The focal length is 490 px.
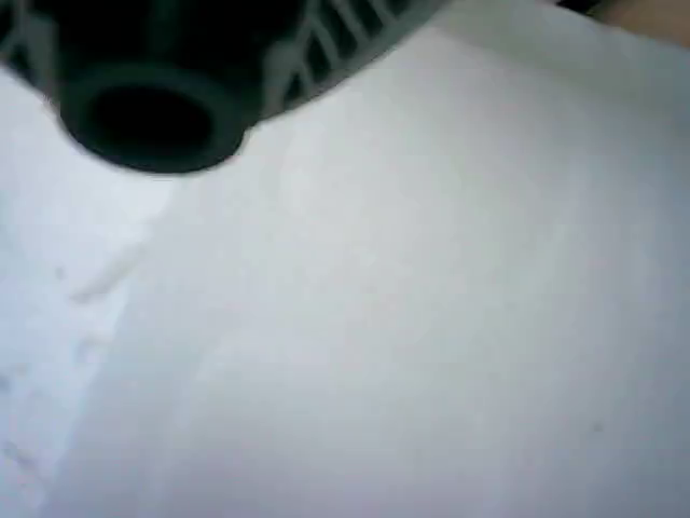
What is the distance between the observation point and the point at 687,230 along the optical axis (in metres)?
0.13

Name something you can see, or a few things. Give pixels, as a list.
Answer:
- black sleeve (151, 119)
